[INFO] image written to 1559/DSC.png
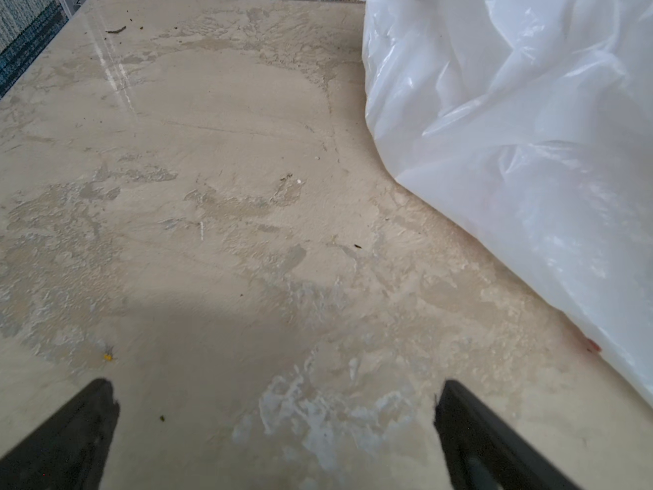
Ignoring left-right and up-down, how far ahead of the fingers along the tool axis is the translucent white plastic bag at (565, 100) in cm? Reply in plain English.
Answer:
Looks like 8.6 cm.
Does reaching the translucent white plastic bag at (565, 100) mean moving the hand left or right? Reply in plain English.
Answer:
Looks like right.
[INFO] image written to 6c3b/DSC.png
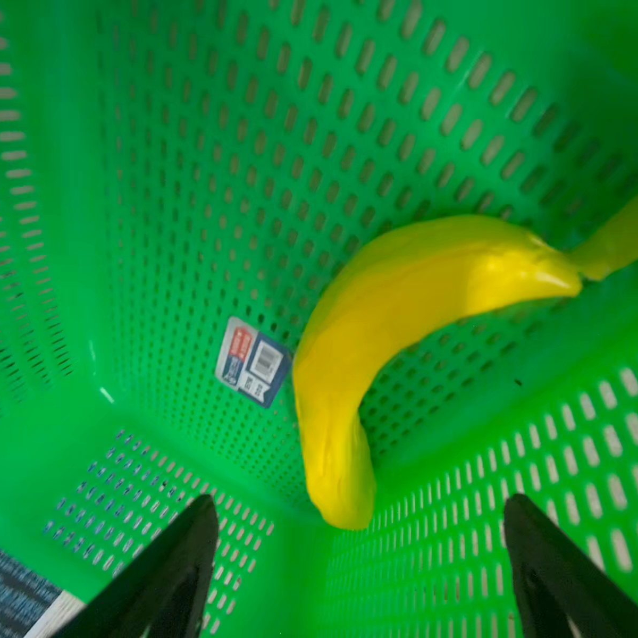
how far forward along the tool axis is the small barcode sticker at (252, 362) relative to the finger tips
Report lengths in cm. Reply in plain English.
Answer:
10.0 cm in the pointing direction.
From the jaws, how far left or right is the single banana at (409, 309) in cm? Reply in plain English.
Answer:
1.4 cm to the right, roughly.
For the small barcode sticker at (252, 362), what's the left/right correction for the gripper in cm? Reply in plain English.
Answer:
Estimate: 6.1 cm to the left.
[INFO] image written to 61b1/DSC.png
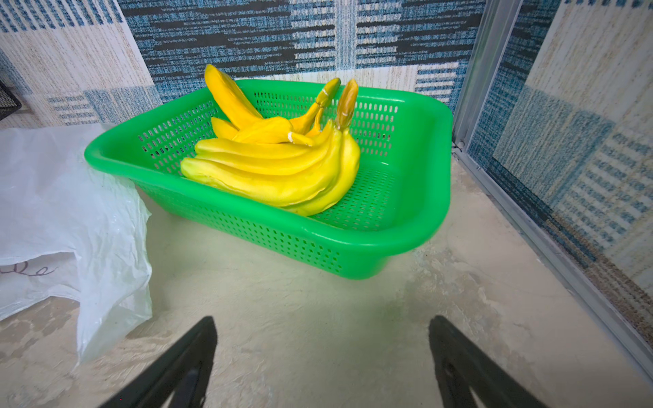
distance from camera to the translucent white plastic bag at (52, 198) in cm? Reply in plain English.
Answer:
Roughly 21.3 cm from the viewpoint.
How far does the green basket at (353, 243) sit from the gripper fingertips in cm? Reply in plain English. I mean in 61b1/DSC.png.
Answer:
5.7 cm from the fingertips.
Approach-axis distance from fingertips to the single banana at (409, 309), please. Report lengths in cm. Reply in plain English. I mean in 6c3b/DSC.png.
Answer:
Roughly 4.2 cm ahead of the tips.
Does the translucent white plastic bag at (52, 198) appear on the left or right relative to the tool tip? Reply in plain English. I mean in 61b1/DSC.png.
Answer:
Left for the translucent white plastic bag at (52, 198).
